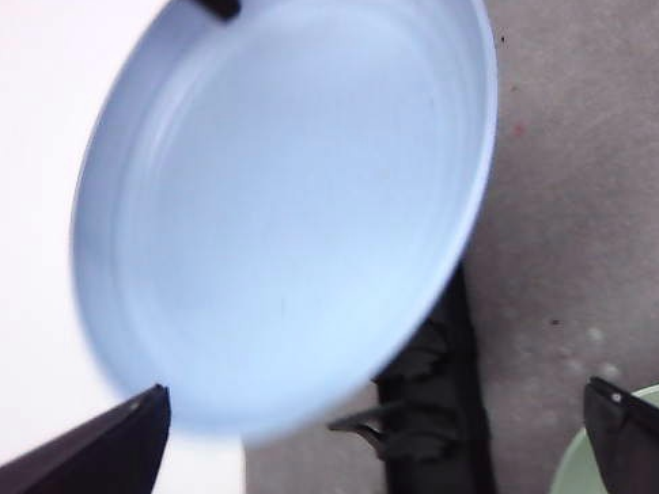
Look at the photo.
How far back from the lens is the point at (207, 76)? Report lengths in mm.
317
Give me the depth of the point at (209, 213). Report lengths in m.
0.290
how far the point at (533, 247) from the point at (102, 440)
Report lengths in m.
0.386
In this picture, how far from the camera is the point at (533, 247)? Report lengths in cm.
44.1
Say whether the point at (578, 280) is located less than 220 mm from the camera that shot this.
No
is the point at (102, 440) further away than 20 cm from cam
No
